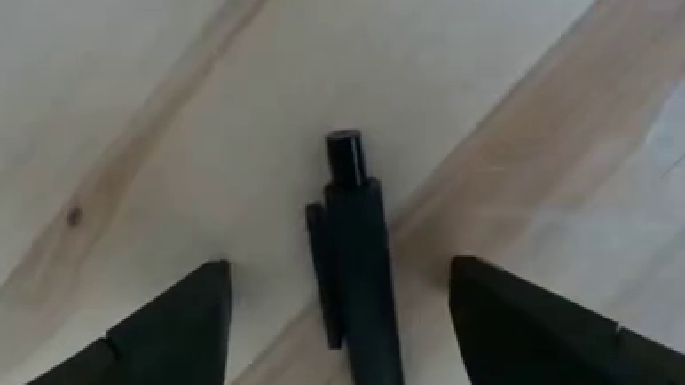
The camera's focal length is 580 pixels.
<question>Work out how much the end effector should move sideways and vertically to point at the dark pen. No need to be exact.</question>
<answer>Right 3mm and down 2mm.</answer>
